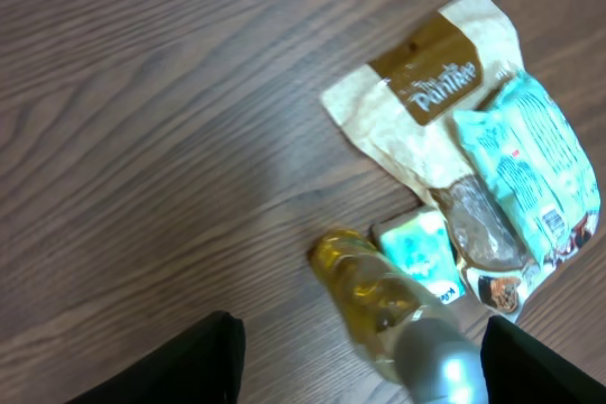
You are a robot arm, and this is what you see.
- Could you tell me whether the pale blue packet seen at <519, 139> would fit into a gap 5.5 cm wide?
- No.
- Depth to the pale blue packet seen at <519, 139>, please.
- 25.1 cm.
